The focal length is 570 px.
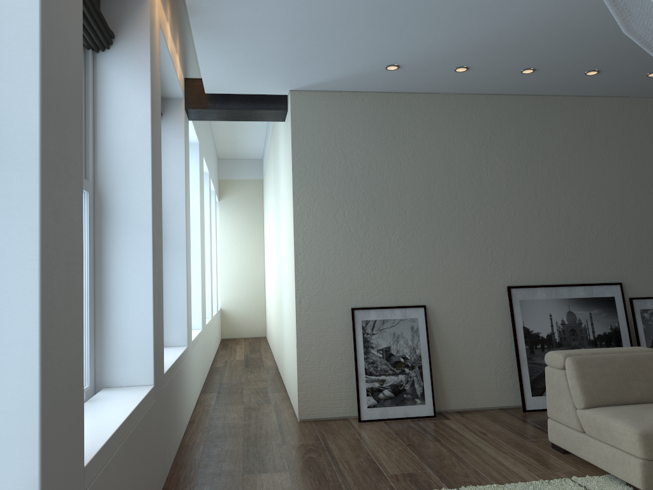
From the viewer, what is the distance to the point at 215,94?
5385mm

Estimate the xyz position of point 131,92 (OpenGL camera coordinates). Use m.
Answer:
(-1.15, 0.90, -3.35)

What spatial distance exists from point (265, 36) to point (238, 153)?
8.09m

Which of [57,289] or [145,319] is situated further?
[145,319]

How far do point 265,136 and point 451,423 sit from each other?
284 inches

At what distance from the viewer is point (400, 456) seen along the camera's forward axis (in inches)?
156

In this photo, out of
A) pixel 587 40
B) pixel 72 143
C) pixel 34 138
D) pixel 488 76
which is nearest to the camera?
pixel 34 138

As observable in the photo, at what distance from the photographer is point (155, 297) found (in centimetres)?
335

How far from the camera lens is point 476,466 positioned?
3.73 meters

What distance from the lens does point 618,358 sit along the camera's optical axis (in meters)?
3.81

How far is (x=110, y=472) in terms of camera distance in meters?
2.17

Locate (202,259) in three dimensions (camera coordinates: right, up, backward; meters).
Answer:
(-1.58, -0.18, -7.20)

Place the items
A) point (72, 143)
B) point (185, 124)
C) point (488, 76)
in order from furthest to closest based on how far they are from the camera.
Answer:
point (185, 124), point (488, 76), point (72, 143)

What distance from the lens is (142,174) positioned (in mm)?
3329

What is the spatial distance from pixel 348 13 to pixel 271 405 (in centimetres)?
377

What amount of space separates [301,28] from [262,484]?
3.02 m

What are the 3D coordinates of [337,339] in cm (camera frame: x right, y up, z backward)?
(10, -85, -512)

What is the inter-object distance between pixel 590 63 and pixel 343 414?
3.69 m

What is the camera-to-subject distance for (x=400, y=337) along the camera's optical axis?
5139 mm

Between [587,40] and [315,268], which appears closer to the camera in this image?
[587,40]

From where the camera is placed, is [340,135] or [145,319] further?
[340,135]

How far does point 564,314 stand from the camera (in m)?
5.38

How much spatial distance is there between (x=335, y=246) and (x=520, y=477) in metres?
2.46
